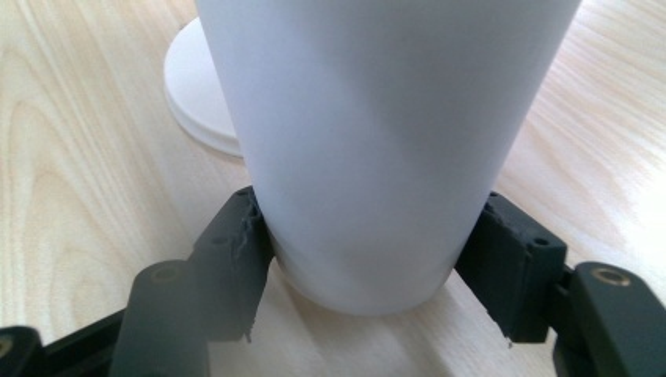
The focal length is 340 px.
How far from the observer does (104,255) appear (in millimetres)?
115

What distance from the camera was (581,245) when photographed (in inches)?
5.01

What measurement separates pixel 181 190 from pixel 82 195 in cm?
3.5

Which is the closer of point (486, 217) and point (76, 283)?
point (486, 217)

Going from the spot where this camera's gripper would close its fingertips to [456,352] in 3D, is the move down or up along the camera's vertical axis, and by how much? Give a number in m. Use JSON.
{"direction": "down", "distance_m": 0.045}

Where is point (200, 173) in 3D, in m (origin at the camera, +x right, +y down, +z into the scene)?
(-0.053, -0.006, 0.136)

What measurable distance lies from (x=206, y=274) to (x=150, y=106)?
0.118 m

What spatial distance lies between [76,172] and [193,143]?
0.045 metres

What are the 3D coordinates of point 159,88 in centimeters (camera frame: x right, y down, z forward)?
(-8.1, -4.7, 15.9)

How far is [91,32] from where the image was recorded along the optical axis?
17.7 centimetres

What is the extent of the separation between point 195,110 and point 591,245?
163 millimetres

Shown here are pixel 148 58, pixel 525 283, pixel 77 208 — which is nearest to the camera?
pixel 525 283

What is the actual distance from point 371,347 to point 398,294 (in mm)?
36

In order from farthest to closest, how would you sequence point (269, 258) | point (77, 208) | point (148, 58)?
point (148, 58)
point (77, 208)
point (269, 258)

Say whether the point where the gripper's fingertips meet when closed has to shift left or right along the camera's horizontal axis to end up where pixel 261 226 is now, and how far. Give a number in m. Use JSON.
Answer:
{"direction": "left", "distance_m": 0.026}

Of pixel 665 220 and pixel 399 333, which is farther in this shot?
pixel 665 220

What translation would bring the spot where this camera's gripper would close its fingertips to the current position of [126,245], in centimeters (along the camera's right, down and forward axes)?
(-8.0, 1.4, 0.6)

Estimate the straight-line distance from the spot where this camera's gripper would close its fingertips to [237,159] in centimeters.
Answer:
5.8

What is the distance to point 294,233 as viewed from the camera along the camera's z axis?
0.227 feet

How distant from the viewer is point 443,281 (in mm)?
89

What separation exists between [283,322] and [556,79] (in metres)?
0.178

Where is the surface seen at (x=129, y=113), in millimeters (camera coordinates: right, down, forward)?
(-90, -33, 150)

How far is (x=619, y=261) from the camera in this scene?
12.5 centimetres

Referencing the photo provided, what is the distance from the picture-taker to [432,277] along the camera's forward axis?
8.0 centimetres

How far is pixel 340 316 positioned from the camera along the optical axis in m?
0.110

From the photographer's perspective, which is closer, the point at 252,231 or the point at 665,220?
the point at 252,231

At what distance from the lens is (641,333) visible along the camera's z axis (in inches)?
1.91
